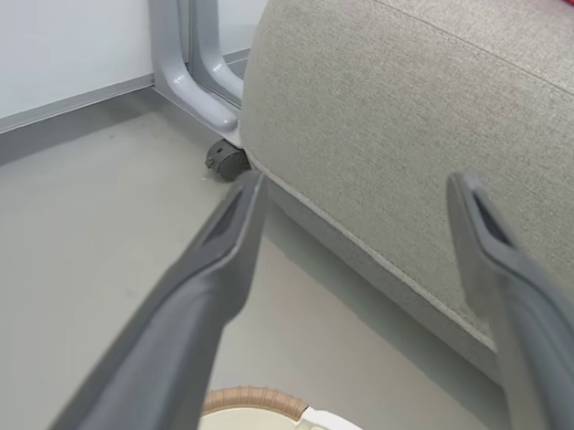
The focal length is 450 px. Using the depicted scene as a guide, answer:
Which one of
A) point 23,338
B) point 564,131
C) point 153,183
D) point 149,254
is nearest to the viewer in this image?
point 564,131

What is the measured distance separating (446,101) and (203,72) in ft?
1.522

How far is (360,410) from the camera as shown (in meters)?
0.432

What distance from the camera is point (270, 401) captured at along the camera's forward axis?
0.932ft

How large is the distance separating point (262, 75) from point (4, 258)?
0.331 metres

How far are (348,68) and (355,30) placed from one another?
0.103 feet

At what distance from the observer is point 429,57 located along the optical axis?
0.314 m

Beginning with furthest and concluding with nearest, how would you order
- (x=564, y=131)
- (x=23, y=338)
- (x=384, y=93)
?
(x=23, y=338), (x=384, y=93), (x=564, y=131)

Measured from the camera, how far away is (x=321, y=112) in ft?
1.279

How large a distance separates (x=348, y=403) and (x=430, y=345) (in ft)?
0.373

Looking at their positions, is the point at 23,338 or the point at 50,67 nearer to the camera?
the point at 23,338

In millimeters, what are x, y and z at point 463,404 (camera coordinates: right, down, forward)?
(174, 187, 441)

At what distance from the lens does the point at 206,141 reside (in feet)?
2.212

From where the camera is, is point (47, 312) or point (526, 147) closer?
point (526, 147)

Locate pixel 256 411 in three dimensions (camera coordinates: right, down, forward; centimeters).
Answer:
(-1.7, 11.8, 28.8)

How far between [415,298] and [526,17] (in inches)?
10.10

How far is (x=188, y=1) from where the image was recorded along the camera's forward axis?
61.4 centimetres

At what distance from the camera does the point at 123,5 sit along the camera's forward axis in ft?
1.846

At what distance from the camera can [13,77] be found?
1.718ft

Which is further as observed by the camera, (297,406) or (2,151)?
(2,151)

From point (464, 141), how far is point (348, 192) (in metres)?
0.126

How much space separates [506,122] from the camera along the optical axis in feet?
0.943

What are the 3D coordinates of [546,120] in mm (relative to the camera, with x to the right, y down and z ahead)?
(172, -62, 274)
